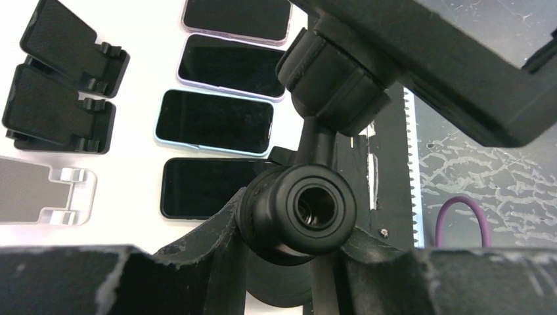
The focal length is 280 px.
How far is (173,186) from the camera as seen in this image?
0.347 meters

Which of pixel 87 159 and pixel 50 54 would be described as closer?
pixel 50 54

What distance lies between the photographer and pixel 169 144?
1.194ft

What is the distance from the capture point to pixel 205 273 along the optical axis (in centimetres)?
6.1

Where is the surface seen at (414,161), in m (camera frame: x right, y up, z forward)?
(0.171, -0.004, 0.369)

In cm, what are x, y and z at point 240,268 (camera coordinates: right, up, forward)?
(-1.7, -4.3, 11.1)

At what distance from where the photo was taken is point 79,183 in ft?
1.121

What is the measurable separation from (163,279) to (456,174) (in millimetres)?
405

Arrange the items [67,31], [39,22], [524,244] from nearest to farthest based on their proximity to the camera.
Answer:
1. [39,22]
2. [67,31]
3. [524,244]

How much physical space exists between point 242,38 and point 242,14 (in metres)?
0.038

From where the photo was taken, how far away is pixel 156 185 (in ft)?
1.160

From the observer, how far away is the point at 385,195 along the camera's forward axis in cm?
35.8

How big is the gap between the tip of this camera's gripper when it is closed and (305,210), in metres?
0.068

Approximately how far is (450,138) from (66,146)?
19.21 inches

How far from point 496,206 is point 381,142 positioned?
0.548ft

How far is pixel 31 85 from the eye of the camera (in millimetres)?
283

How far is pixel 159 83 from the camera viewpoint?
38.1 cm

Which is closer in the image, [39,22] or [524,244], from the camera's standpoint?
[39,22]

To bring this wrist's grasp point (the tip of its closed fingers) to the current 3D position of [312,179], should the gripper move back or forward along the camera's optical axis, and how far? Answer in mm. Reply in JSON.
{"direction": "back", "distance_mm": 72}

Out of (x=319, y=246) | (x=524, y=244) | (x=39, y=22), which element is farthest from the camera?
(x=524, y=244)

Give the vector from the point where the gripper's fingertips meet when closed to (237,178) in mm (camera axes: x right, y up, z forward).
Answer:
(-54, -6, 201)

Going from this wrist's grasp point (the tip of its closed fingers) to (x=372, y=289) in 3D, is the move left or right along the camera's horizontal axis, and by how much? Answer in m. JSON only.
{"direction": "right", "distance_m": 0.018}

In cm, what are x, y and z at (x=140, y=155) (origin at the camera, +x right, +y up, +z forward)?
(-18.2, 0.4, 36.1)

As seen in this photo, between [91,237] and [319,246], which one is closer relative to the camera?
[319,246]

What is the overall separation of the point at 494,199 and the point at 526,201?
0.138 ft

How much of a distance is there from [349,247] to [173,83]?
0.371m

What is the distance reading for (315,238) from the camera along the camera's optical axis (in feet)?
0.238
